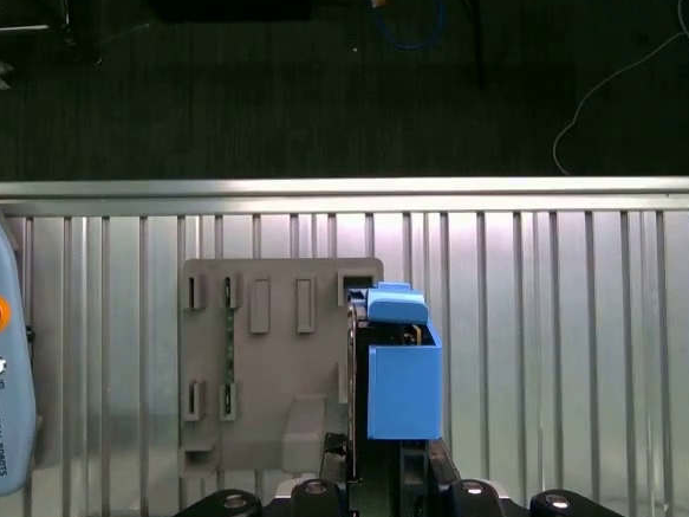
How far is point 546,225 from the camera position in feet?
1.63

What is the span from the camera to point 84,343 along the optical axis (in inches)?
19.30

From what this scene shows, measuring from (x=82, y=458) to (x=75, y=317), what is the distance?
0.15m

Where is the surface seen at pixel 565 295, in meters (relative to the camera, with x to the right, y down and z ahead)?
(0.239, 0.039, 0.496)

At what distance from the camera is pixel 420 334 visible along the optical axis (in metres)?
0.13

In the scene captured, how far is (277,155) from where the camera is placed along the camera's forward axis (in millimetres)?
1302

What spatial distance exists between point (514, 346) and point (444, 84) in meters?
1.01

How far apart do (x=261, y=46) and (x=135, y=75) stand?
360mm

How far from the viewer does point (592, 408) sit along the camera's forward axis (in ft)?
1.62

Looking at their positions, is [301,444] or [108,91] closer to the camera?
[301,444]

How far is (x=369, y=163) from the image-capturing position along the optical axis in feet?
4.28

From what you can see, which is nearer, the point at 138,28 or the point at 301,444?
the point at 301,444

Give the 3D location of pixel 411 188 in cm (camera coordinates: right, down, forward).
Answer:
(7.2, -7.4, 49.6)

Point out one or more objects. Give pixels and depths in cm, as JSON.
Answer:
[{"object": "disk", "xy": [401, 369], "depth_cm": 12.0}, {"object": "fixture block", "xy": [273, 369], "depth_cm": 48.3}]

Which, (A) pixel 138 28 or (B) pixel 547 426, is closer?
(B) pixel 547 426

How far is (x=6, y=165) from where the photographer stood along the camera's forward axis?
1304mm

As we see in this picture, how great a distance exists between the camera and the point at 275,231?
1.623ft

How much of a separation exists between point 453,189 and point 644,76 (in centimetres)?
122.4
